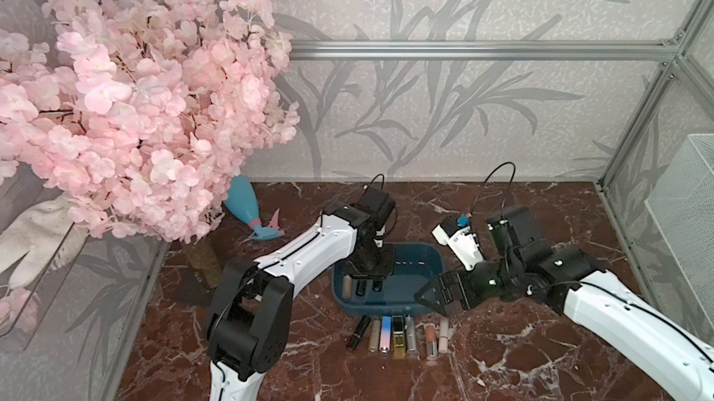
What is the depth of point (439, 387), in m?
0.88
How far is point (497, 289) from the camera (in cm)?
67.3
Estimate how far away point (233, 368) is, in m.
0.58
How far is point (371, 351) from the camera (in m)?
0.92
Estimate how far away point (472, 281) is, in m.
0.70
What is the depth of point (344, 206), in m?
0.74
